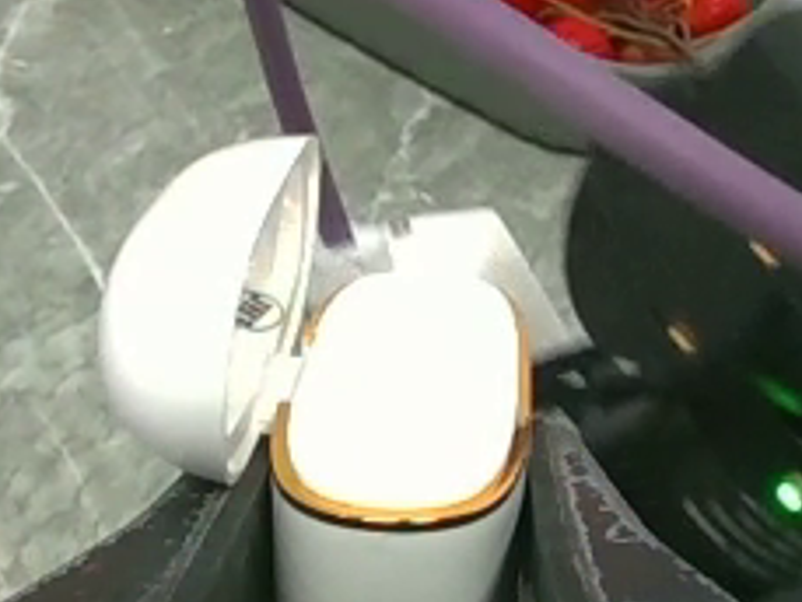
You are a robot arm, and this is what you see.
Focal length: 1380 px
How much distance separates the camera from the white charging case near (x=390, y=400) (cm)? Around 12.2 cm
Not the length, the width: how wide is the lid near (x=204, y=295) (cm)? Around 1.8 cm
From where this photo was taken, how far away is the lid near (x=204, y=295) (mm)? Around 115 mm
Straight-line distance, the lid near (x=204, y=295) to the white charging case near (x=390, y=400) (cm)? Around 1.9 cm
